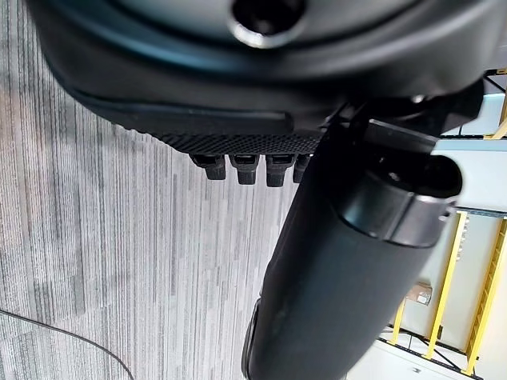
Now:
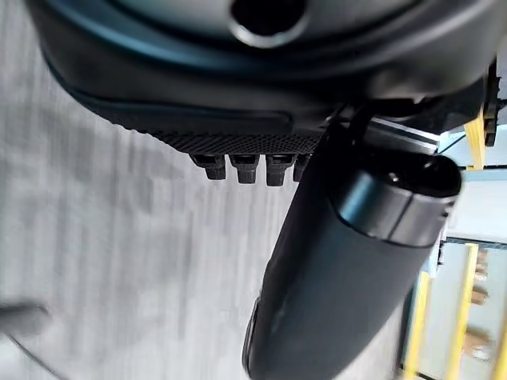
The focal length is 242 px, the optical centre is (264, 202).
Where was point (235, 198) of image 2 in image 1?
hidden
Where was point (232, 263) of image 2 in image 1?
[210, 229]
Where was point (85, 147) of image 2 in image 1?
[65, 118]
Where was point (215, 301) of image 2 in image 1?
[196, 263]
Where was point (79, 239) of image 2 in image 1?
[68, 209]
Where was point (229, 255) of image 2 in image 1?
[207, 222]
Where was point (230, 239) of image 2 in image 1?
[208, 207]
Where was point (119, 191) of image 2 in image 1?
[102, 162]
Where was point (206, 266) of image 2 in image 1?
[187, 231]
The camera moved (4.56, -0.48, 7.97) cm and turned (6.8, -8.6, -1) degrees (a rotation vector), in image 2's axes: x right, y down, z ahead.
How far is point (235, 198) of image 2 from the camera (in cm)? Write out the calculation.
Same point in image 1: hidden, so can't triangulate
Depth by eye ≈ 88.3 cm
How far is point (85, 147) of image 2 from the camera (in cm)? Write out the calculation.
Same point in image 1: (65, 118)
Lens distortion: small
Corrected for the turn = (65, 118) rotated by (-6.8, 8.6, 1) degrees = (126, 153)
Shift in x = 126 − 85 = 41 px
Pixels from centre = 126 − 264 = -138 px
Depth = (focal length × move right − pixels from centre × move ahead) / shift = (242 × 4.56 − (-138) × 7.97) / 41 = (1103.52 − (-1099.86)) / 41 = 2203.38 / 41 = 53.7 cm
